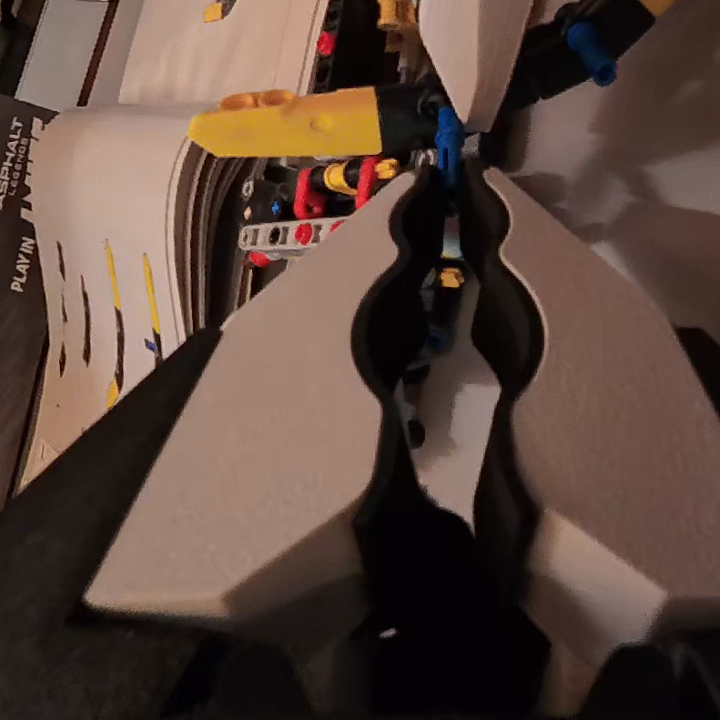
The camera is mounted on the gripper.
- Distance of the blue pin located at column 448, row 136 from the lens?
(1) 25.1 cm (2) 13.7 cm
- 2
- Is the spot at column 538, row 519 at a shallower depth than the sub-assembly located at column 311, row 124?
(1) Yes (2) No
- 1
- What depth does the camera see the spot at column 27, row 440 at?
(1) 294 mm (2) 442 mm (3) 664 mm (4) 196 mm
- 2
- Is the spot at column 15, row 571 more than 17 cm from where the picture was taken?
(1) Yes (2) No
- 2
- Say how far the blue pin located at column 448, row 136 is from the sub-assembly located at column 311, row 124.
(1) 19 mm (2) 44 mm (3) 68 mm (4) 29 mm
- 4
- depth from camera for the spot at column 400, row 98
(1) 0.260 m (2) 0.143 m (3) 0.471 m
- 2
